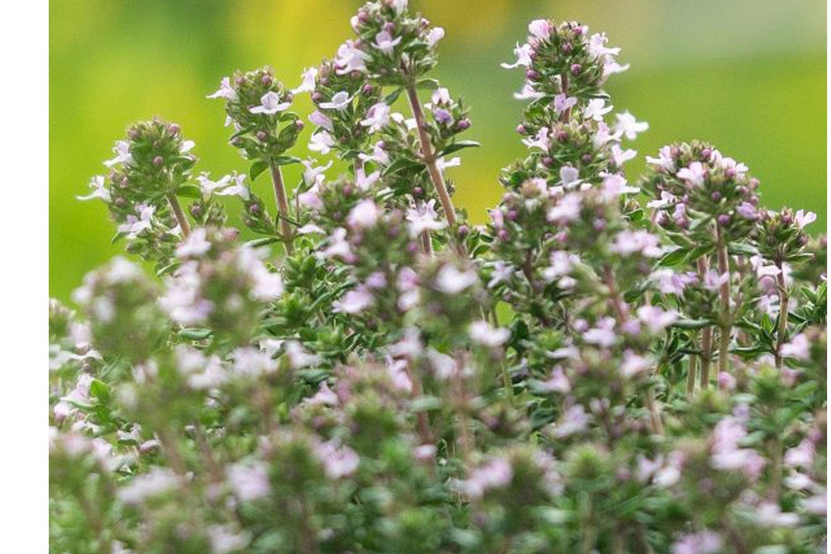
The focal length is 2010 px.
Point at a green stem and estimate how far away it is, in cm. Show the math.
Location: (433, 165)
Edges: (409, 82), (463, 254)
Size in pixels = sqrt((463 - 409)^2 + (254 - 82)^2) = 180 px
Physical size ≈ 2.6 cm
Distance from the camera = focal length * physical size / size in pixels = 2010 * 2.6 / 180 = 29.0 cm
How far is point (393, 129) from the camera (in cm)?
29.4
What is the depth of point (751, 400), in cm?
27.1
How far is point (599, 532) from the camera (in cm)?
26.4
